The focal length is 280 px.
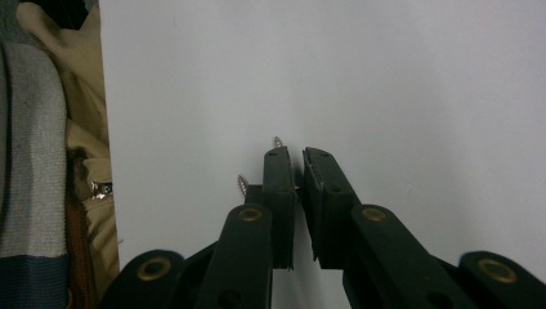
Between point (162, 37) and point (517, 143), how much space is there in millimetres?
158

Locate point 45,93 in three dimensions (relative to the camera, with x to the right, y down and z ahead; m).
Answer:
(-0.159, -0.043, 0.195)

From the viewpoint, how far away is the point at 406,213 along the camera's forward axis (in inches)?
4.24

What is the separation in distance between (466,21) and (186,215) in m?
0.147

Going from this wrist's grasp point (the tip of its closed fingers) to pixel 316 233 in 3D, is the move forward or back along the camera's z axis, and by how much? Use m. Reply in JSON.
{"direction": "back", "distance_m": 0.035}

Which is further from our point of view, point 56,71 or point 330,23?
point 56,71

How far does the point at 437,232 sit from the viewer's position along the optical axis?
0.095 metres

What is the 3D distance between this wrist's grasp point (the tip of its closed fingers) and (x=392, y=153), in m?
0.040

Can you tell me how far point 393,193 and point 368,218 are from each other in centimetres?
4.8

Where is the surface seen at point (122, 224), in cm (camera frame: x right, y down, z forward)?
(-6.1, 2.9, 11.4)

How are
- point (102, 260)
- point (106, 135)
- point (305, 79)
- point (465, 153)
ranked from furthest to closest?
point (106, 135)
point (102, 260)
point (305, 79)
point (465, 153)

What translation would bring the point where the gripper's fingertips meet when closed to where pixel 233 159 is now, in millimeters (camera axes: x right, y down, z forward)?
(-25, -4, 4)

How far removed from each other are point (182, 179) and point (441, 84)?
11.6cm

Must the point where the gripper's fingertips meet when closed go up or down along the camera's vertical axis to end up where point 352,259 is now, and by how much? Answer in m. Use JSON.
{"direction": "down", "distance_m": 0.020}

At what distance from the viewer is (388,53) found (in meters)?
0.122

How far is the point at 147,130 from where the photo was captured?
0.399 ft

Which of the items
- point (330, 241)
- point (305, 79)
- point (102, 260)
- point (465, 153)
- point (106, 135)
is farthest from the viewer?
point (106, 135)

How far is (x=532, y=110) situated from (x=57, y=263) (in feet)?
0.821

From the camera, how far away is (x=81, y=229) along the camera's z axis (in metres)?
0.173

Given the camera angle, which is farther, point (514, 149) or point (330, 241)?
point (514, 149)

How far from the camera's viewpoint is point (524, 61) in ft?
0.383

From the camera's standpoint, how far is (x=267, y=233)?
6.1cm

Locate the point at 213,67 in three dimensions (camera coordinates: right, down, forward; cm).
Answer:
(-2.7, -3.9, 12.6)

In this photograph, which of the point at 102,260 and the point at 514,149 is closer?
the point at 514,149

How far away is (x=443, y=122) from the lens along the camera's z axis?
11.4cm

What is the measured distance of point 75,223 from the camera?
172 mm

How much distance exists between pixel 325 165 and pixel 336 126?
0.120ft
